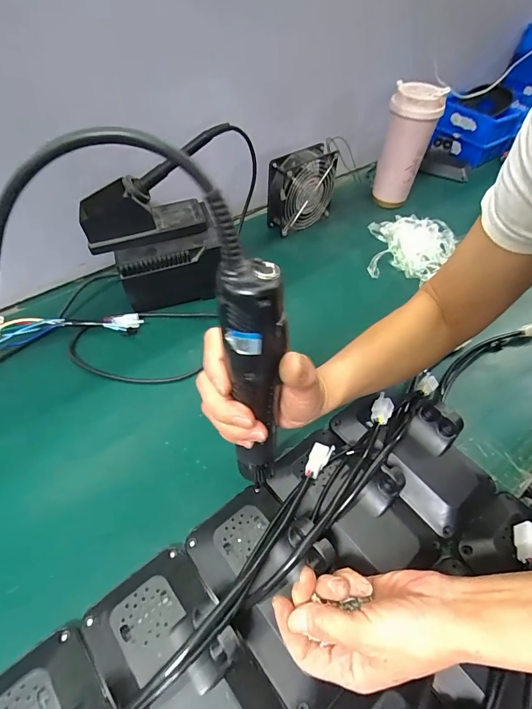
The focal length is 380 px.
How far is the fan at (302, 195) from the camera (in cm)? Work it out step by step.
Endpoints: (302, 149), (302, 230)
Physical span ≈ 13.8 cm
Span in pixels = 230 − 149 = 81 px
Distance from the camera = focal length × physical span ÷ span in pixels = 380 × 13.8 ÷ 81 = 64.7 cm
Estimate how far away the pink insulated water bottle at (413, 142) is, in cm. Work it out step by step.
Endpoints: (422, 82), (390, 208)
Physical span ≈ 22.7 cm
Span in pixels = √((422 − 390)² + (208 − 82)²) = 130 px
Distance from the camera = focal length × physical span ÷ span in pixels = 380 × 22.7 ÷ 130 = 66.4 cm
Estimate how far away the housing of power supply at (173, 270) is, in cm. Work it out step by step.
Endpoints: (120, 280), (220, 256)
Physical span ≈ 14.1 cm
Span in pixels = √((220 − 120)² + (280 − 256)²) = 103 px
Distance from the camera = focal length × physical span ÷ span in pixels = 380 × 14.1 ÷ 103 = 52.0 cm
